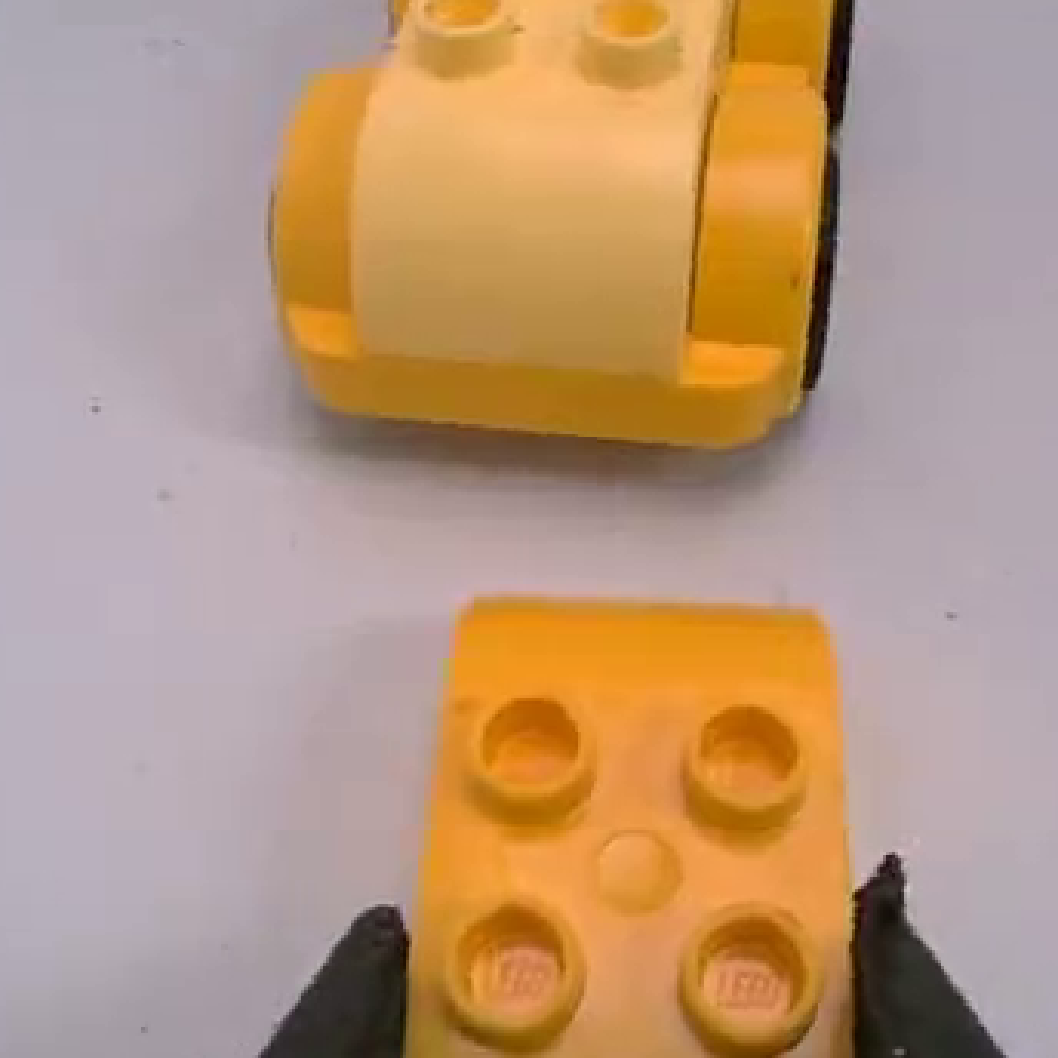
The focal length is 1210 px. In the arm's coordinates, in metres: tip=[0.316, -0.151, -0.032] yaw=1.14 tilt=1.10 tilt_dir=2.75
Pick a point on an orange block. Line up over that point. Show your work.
Orange block: pixel (641, 770)
Going straight down, the gripper lands at: (629, 982)
Gap right in the picture ≈ 0.002 m
Gap up in the picture ≈ 0.012 m
Picture right, in the arm's axes = (cos(yaw), sin(yaw)) = (cos(1.14), sin(1.14)) = (0.418, 0.909)
Picture up, in the arm's axes = (-sin(yaw), cos(yaw)) = (-0.909, 0.418)
Move = gap right * picture right + gap up * picture up = 0.002 * (0.418, 0.909) + 0.012 * (-0.909, 0.418) = (-0.010, 0.007) m
Target = tip + move = (0.316, -0.151) + (-0.010, 0.007) = (0.306, -0.144) m
Length of the move = sqrt((-0.010)^2 + 0.007^2) = 0.012 m
Lined up to begin with (within 0.02 m)? 0.012 < 0.02, so yes
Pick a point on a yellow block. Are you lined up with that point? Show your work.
Yellow block: pixel (641, 862)
Going straight down, the gripper lands at: (629, 982)
Gap right in the picture ≈ 0.002 m
Gap up in the picture ≈ 0.004 m
Picture right, in the arm's axes = (cos(yaw), sin(yaw)) = (cos(1.14), sin(1.14)) = (0.418, 0.909)
Picture up, in the arm's axes = (-sin(yaw), cos(yaw)) = (-0.909, 0.418)
Move = gap right * picture right + gap up * picture up = 0.002 * (0.418, 0.909) + 0.004 * (-0.909, 0.418) = (-0.003, 0.003) m
Target = tip + move = (0.316, -0.151) + (-0.003, 0.003) = (0.313, -0.148) m
Length of the move = sqrt((-0.003)^2 + 0.003^2) = 0.004 m
Lined up (within 0.02 m)? 0.004 < 0.02, so yes
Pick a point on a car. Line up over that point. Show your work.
Car: pixel (527, 213)
Going straight down, the gripper lands at: (629, 982)
Gap right in the picture ≈ -0.006 m
Gap up in the picture ≈ 0.060 m
Picture right, in the arm's axes = (cos(yaw), sin(yaw)) = (cos(1.14), sin(1.14)) = (0.418, 0.909)
Picture up, in the arm's axes = (-sin(yaw), cos(yaw)) = (-0.909, 0.418)
Move = gap right * picture right + gap up * picture up = -0.006 * (0.418, 0.909) + 0.060 * (-0.909, 0.418) = (-0.057, 0.020) m
Target = tip + move = (0.316, -0.151) + (-0.057, 0.020) = (0.259, -0.131) m
Length of the move = sqrt((-0.057)^2 + 0.020^2) = 0.060 m
Lined up to begin with (within 0.02 m)? 0.060 >= 0.02, so no
